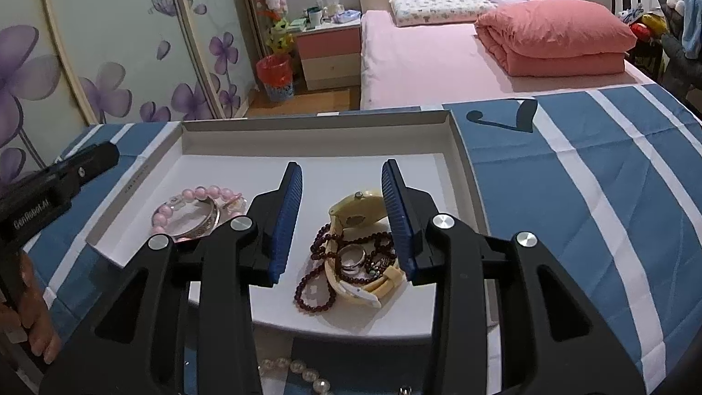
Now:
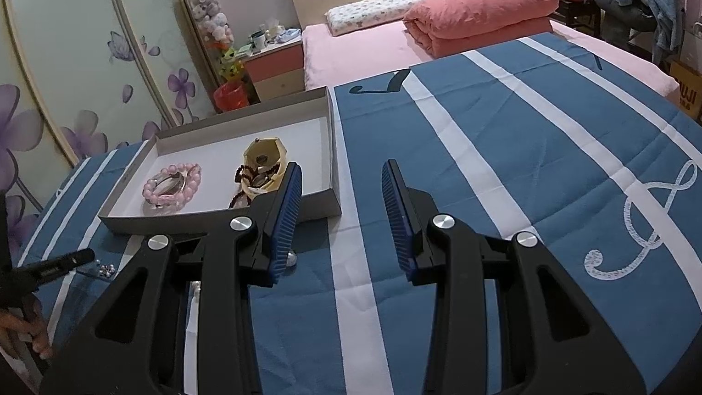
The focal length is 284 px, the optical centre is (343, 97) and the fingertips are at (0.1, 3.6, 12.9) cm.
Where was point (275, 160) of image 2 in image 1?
[374, 221]
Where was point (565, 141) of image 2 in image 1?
[693, 236]
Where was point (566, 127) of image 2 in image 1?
[694, 219]
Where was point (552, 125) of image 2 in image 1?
[684, 215]
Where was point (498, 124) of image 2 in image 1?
[645, 206]
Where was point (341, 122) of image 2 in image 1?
[474, 170]
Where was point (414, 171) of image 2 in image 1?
[576, 268]
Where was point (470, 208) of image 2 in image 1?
[624, 324]
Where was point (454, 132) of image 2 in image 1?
[607, 212]
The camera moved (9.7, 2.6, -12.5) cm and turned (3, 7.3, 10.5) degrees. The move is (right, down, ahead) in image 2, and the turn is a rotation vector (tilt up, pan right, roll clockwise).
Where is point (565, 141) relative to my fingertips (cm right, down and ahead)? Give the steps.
Match in image 1: (693, 236)
Lens distortion: too large to triangulate
Depth ≈ 22.1 cm
Right of the camera ≈ 22.5 cm
Down from the camera ≈ 4.4 cm
Offset = (right, down, depth) - fingertips = (22.5, 4.4, 22.1) - (0.1, 3.6, 12.9) = (22.4, 0.8, 9.2) cm
Between the fingers? no
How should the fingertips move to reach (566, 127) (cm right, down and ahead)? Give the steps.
Match in image 1: (694, 219)
Lens distortion: too large to triangulate
Depth ≈ 23.6 cm
Right of the camera ≈ 24.2 cm
Down from the camera ≈ 3.2 cm
Offset = (right, down, depth) - fingertips = (24.2, 3.2, 23.6) - (0.1, 3.6, 12.9) = (24.1, -0.4, 10.7) cm
Between the fingers? no
